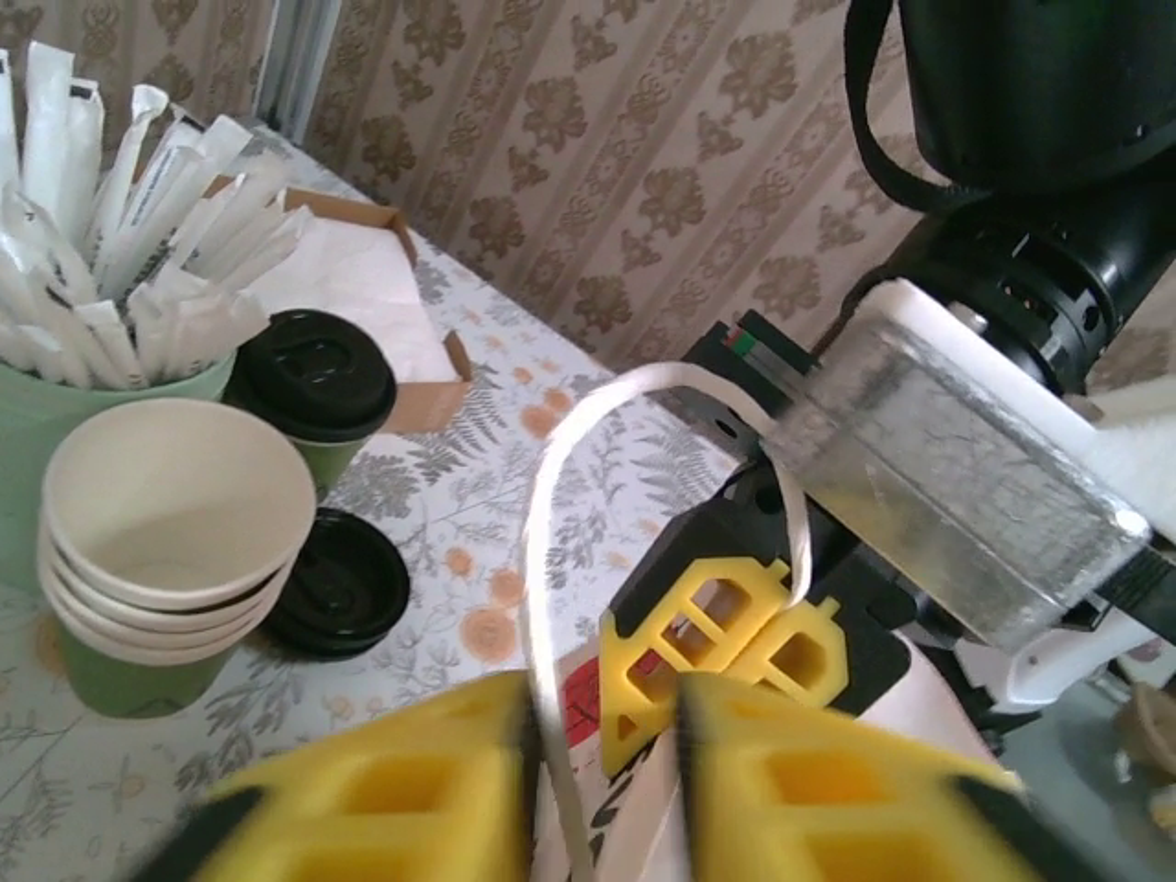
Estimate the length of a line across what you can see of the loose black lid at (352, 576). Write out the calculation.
Real size ≈ 8.6 cm
Opposite edges: (311, 659), (376, 529)
Size in the image = √((376 - 311)² + (659 - 529)²) = 145 px
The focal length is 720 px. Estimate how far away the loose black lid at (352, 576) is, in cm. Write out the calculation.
Depth = focal length × real size / size in the image = 720 × 8.6 / 145 = 42.7 cm
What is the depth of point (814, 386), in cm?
9.9
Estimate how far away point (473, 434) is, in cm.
58.3
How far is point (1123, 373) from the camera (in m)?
0.594
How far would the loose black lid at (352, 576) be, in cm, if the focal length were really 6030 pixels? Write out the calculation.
Depth = focal length × real size / size in the image = 6030 × 8.6 / 145 = 357.6 cm
